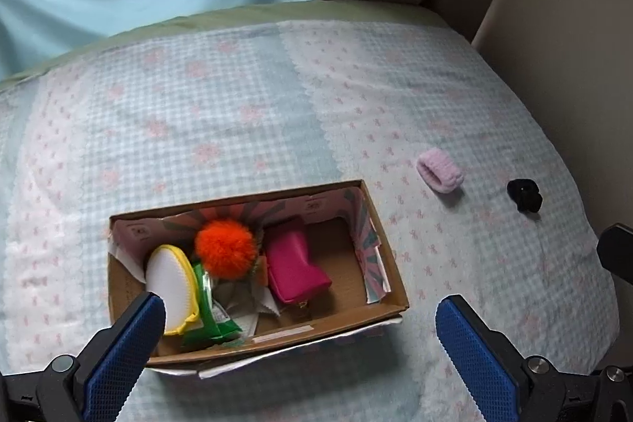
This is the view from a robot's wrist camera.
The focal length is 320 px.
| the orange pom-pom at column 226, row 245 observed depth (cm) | 35.1 |
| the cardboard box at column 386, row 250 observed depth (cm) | 35.8 |
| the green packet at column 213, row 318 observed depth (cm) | 35.2 |
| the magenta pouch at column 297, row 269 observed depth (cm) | 38.5 |
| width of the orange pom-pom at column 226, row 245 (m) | 0.074 |
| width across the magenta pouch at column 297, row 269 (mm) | 60 |
